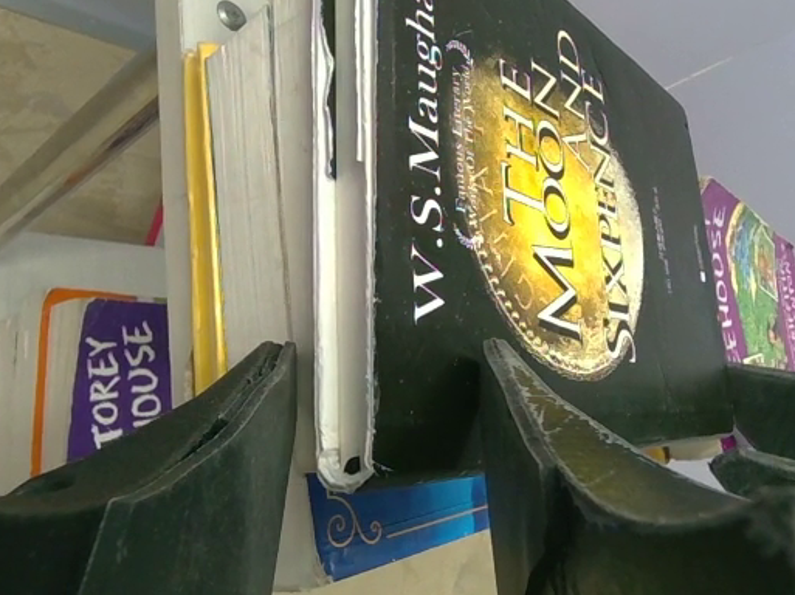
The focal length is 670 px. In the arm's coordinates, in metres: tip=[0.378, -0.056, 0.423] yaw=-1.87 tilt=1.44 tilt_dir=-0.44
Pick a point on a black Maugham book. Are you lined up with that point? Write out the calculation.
Black Maugham book: at (538, 242)
Spot straight below the gripper: (389, 354)
Offset right in the picture ≈ 0.036 m
Offset up in the picture ≈ 0.037 m
Picture right, in the arm's axes = (cos(yaw), sin(yaw)) = (cos(-1.87), sin(-1.87)) = (-0.295, -0.956)
Picture up, in the arm's axes = (-sin(yaw), cos(yaw)) = (0.956, -0.295)
Move = offset right * picture right + offset up * picture up = 0.036 * (-0.295, -0.956) + 0.037 * (0.956, -0.295) = (0.025, -0.045) m
Goal = tip + move = (0.378, -0.056) + (0.025, -0.045) = (0.403, -0.101) m
Length of the move = sqrt(0.025^2 + (-0.045)^2) = 0.051 m
Lined up (within 0.02 m)? 0.051 >= 0.02, so no
